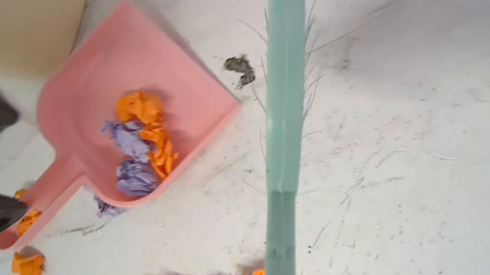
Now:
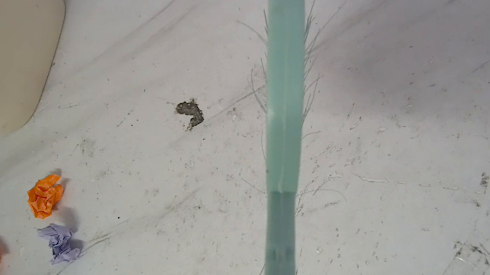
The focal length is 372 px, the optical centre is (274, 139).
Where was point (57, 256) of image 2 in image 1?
[102, 209]
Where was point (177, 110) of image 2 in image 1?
[226, 65]
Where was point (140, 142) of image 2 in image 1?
[185, 98]
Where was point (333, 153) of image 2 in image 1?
[400, 125]
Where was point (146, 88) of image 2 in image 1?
[190, 39]
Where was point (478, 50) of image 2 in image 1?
out of view
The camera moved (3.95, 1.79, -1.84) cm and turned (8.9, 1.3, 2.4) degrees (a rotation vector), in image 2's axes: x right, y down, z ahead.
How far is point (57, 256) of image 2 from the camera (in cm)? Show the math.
In image 1: (102, 209)
Lens distortion: small, but non-square pixels can throw off triangulation
Depth: about 34.3 cm
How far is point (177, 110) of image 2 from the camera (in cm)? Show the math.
In image 1: (226, 65)
Lens distortion: small
Without the rotation = (226, 65) rotated by (-8.9, -1.3, -2.4) degrees = (217, 126)
Shift in x = 217 - 177 = 40 px
Pixels from centre = 217 - 274 = -57 px
Depth = (focal length * move right - pixels from centre * move ahead) / shift = (372 * 3.95 - (-57) * (-1.84)) / 40 = (1469.4 - 104.88) / 40 = 1364.52 / 40 = 34.1 cm
